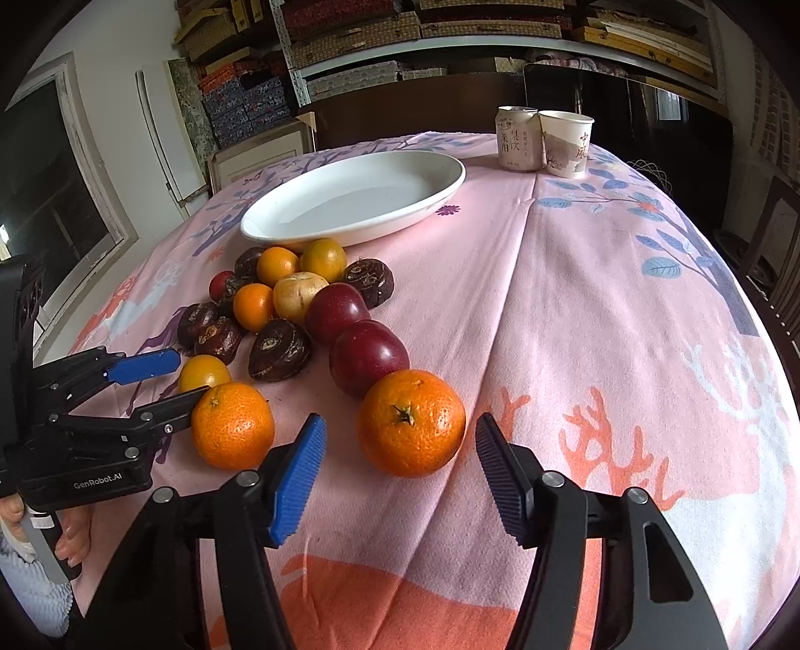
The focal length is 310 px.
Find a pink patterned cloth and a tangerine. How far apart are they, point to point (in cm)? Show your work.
Pink patterned cloth: at (579, 312), depth ≈ 16.8 cm
Tangerine: at (412, 418), depth ≈ 10.8 cm
Gap across the image ≈ 11.5 cm
Depth gap = 16.8 - 10.8 = 6.0 cm
Distance = sqrt(gap across the image^2 + depth gap^2) = sqrt(11.5^2 + 6.0^2) = 13.0 cm
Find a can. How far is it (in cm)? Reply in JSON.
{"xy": [520, 150], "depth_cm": 32.5}
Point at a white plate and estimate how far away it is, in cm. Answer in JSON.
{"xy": [368, 197], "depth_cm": 34.0}
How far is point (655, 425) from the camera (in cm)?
11.0
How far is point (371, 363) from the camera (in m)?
0.14
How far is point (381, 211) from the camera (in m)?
0.30
